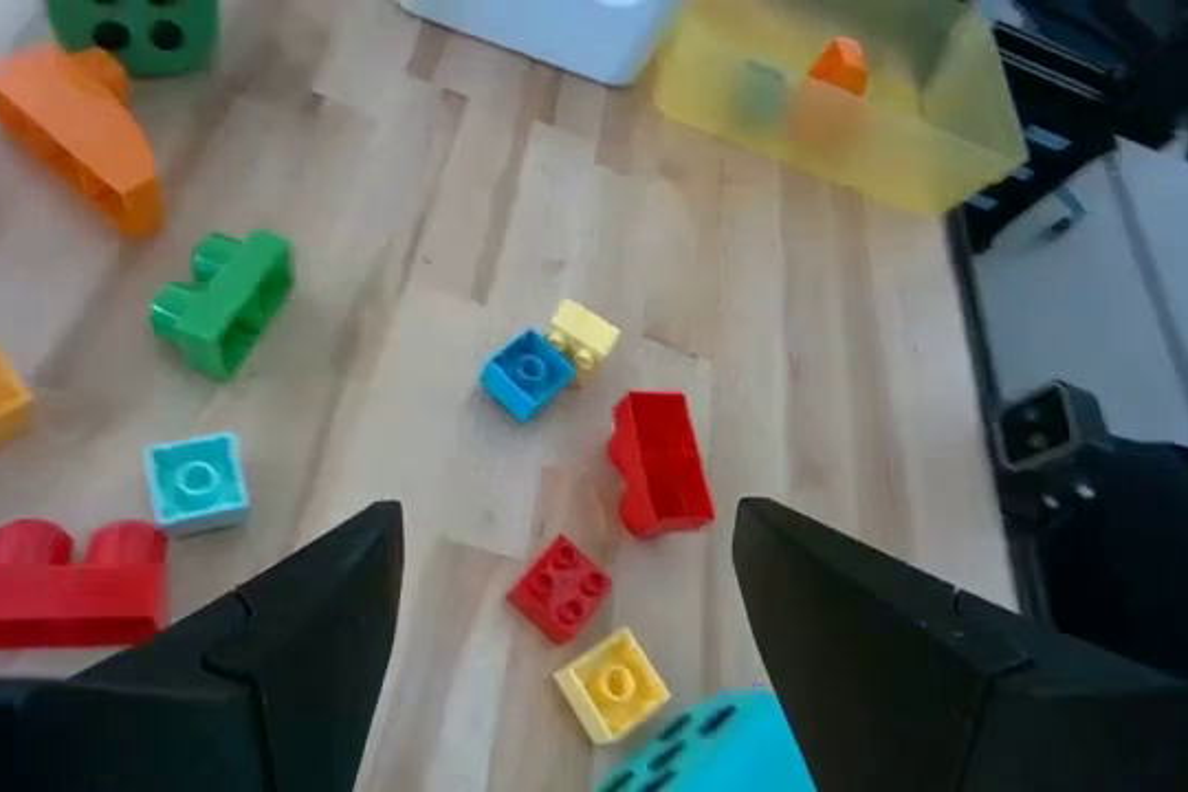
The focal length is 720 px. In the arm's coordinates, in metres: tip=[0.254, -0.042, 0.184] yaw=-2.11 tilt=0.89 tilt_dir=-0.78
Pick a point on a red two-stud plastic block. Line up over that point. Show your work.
Red two-stud plastic block: pixel (29, 601)
Where the gripper would land: (397, 688)
Error right in the picture ≈ -0.125 m
Error up in the picture ≈ 0.018 m
Picture right, in the arm's axes = (cos(yaw), sin(yaw)) = (cos(-2.11), sin(-2.11)) = (-0.513, -0.858)
Picture up, in the arm's axes = (-sin(yaw), cos(yaw)) = (0.858, -0.513)
Move = error right · picture right + error up · picture up = -0.125 · (-0.513, -0.858) + 0.018 · (0.858, -0.513) = (0.080, 0.098) m
New position = tip + move = (0.254, -0.042) + (0.080, 0.098) = (0.334, 0.056) m
Distance to move = √(0.080² + 0.098²) = 0.127 m
Lined up before the move (within 0.02 m)? 0.127 ≥ 0.02, so no
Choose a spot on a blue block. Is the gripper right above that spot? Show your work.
Blue block: pixel (529, 372)
Where the gripper would land: (397, 688)
Error right in the picture ≈ 0.051 m
Error up in the picture ≈ 0.145 m
Picture right, in the arm's axes = (cos(yaw), sin(yaw)) = (cos(-2.11), sin(-2.11)) = (-0.513, -0.858)
Picture up, in the arm's axes = (-sin(yaw), cos(yaw)) = (0.858, -0.513)
Move = error right · picture right + error up · picture up = 0.051 · (-0.513, -0.858) + 0.145 · (0.858, -0.513) = (0.098, -0.118) m
New position = tip + move = (0.254, -0.042) + (0.098, -0.118) = (0.352, -0.160) m
Distance to move = √(0.098² + (-0.118)²) = 0.153 m
Lined up (within 0.02 m)? 0.153 ≥ 0.02, so no
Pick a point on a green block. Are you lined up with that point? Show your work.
Green block: pixel (210, 315)
Where the gripper would land: (397, 688)
Error right in the picture ≈ -0.093 m
Error up in the picture ≈ 0.138 m
Picture right, in the arm's axes = (cos(yaw), sin(yaw)) = (cos(-2.11), sin(-2.11)) = (-0.513, -0.858)
Picture up, in the arm's axes = (-sin(yaw), cos(yaw)) = (0.858, -0.513)
Move = error right · picture right + error up · picture up = -0.093 · (-0.513, -0.858) + 0.138 · (0.858, -0.513) = (0.166, 0.009) m
New position = tip + move = (0.254, -0.042) + (0.166, 0.009) = (0.420, -0.033) m
Distance to move = √(0.166² + 0.009²) = 0.166 m
Lined up (within 0.02 m)? 0.166 ≥ 0.02, so no
